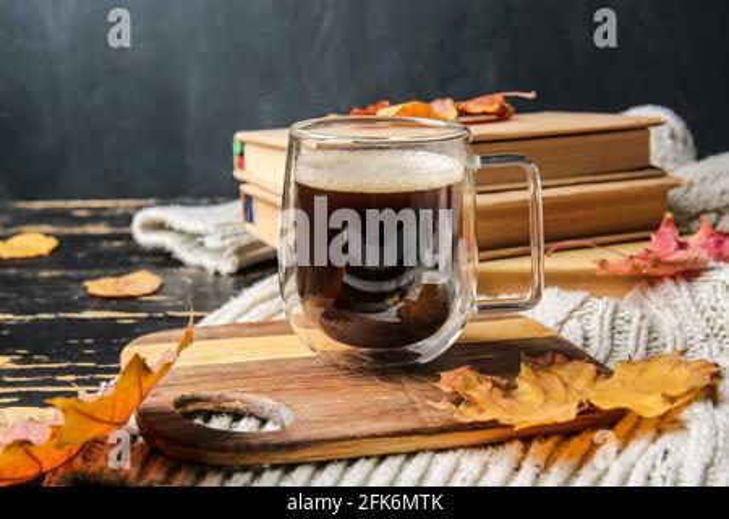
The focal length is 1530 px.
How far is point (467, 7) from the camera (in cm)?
124.3
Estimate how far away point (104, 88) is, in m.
1.244
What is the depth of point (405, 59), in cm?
125.5
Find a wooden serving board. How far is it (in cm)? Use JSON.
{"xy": [326, 396], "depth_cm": 63.6}
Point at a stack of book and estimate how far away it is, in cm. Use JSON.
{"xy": [567, 167], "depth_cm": 89.1}
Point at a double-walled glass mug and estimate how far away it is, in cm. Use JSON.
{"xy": [389, 237], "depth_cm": 64.2}
